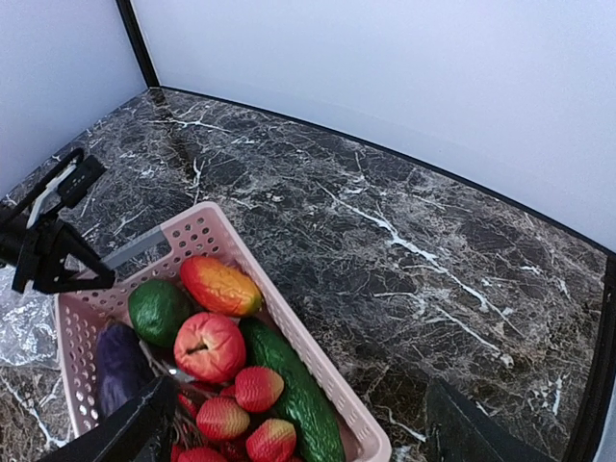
> What's the spatial distance between the surface at (207, 449) and the surface at (338, 434) in centimeters?
10.1
> Please tell me the depth of the surface at (351, 365) as seen from the camera. Measure in centimeters.
29.3
> Camera-to-surface at (291, 37) range in centimeters?
48.9
> Which is the far one, the surface at (108, 442) or the surface at (207, 449)?
surface at (207, 449)
> Depth reading at the surface at (338, 434) in centimeters?
22.1
> Looking at this photo, would you say the surface at (240, 199) is nearer to the camera than the surface at (166, 165)? Write 1 for yes and 0 for no.
1
> how far between the surface at (351, 365) and the surface at (240, 199)
Measure in centimeters.
27.4
